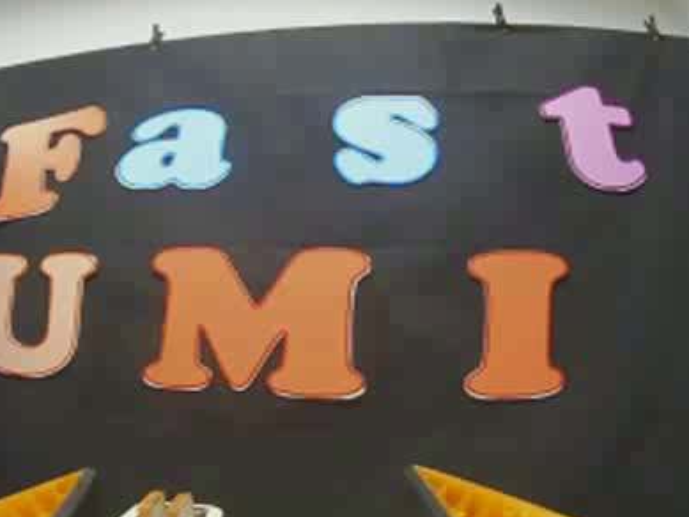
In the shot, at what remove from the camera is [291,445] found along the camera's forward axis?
983 millimetres

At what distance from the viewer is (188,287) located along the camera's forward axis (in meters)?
1.07

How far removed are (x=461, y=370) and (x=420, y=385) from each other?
0.253 feet

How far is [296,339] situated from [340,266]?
0.558 ft

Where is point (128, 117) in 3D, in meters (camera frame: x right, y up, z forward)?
(-0.473, 0.369, 1.203)

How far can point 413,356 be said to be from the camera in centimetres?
100.3

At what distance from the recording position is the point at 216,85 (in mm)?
1200

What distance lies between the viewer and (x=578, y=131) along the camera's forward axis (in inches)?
42.95

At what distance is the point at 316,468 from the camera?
96.7 cm

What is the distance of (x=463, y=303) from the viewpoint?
1.02 m

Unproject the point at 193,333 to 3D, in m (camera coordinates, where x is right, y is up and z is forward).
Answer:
(-0.278, -0.162, 1.049)

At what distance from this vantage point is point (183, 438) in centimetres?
100.1

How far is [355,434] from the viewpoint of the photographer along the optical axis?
978 mm

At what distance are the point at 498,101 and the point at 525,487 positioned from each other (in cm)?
83.9

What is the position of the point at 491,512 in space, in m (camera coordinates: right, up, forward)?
(0.035, -0.064, 0.116)

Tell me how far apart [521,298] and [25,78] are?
1.32 meters

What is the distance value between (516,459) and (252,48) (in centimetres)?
110.9

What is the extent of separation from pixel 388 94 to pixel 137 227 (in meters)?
0.60
